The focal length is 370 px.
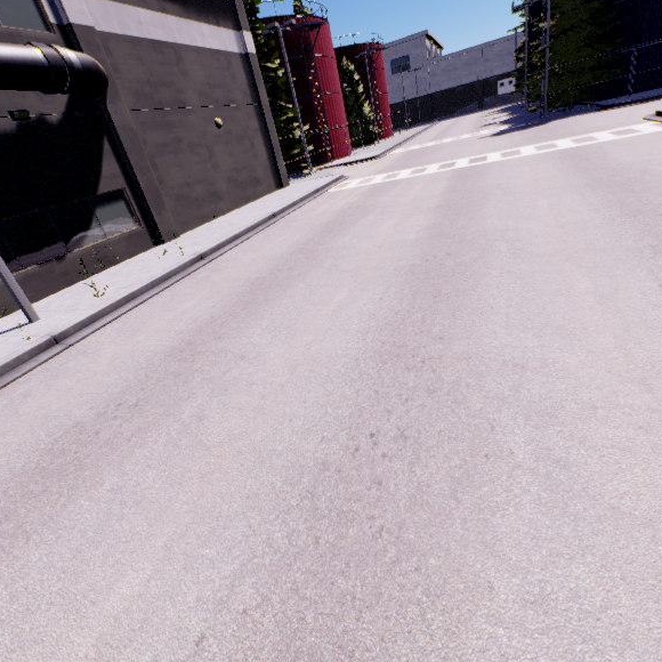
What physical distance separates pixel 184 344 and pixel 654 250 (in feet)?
25.6

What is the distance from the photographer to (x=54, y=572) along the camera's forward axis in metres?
3.10

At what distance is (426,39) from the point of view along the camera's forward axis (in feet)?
231

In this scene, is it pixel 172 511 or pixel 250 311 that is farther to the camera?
pixel 250 311

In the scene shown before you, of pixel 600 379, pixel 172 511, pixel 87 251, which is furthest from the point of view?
pixel 87 251

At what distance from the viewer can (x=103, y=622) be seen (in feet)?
8.77

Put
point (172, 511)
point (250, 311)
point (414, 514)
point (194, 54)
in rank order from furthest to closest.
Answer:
point (194, 54), point (250, 311), point (172, 511), point (414, 514)

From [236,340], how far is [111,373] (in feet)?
7.18

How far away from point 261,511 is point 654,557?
2715 mm

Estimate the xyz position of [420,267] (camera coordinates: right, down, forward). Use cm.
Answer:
(175, -126, 721)

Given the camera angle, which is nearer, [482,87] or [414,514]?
[414,514]

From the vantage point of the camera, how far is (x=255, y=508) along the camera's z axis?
3.24 meters

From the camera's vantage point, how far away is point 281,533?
2982 millimetres

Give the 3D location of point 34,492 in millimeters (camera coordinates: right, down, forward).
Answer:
(-3263, 1766, 3997)

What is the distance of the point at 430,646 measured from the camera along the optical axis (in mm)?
2193

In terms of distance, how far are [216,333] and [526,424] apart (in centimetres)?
507

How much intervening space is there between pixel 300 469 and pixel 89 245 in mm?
12585

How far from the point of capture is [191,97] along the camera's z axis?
16.3 metres

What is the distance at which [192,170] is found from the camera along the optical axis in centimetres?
1642

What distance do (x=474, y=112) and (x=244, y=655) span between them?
3432 inches

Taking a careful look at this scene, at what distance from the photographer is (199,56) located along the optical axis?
54.9ft

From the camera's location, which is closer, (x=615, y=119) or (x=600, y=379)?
(x=600, y=379)

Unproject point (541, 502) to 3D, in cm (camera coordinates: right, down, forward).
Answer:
(153, 125, 277)
